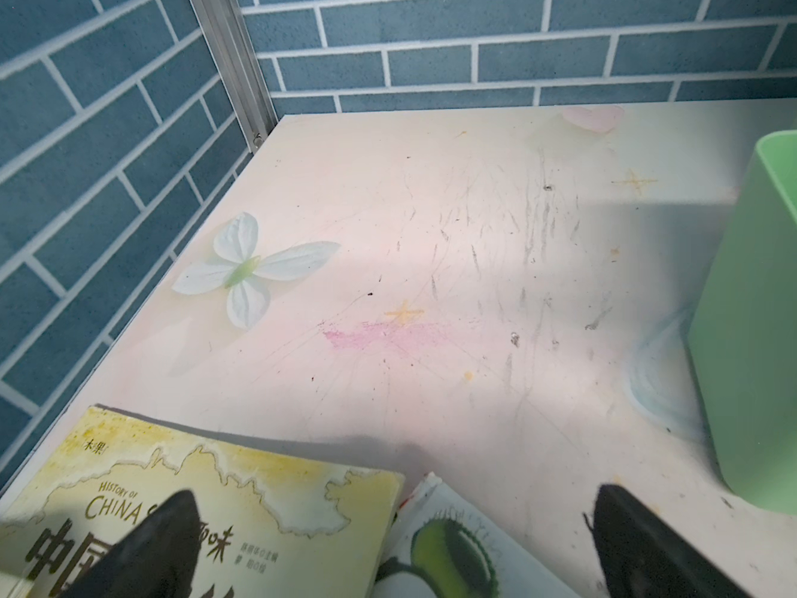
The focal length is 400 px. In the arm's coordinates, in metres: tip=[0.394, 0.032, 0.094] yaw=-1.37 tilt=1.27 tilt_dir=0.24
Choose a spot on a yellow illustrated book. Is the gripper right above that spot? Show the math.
Yellow illustrated book: at (296, 516)
Going straight down, the gripper lands at: (414, 590)
Gap right in the image ≈ -0.048 m
Gap up in the image ≈ 0.023 m
Image right, in the arm's axes = (cos(yaw), sin(yaw)) = (cos(-1.37), sin(-1.37)) = (0.199, -0.980)
Image up, in the arm's axes = (-sin(yaw), cos(yaw)) = (0.980, 0.199)
Move = gap right * image right + gap up * image up = -0.048 * (0.199, -0.980) + 0.023 * (0.980, 0.199) = (0.013, 0.052) m
Target = tip + move = (0.394, 0.032) + (0.013, 0.052) = (0.407, 0.084) m
Distance to move = sqrt(0.013^2 + 0.052^2) = 0.054 m
Lined up (within 0.02 m)? 0.054 >= 0.02, so no
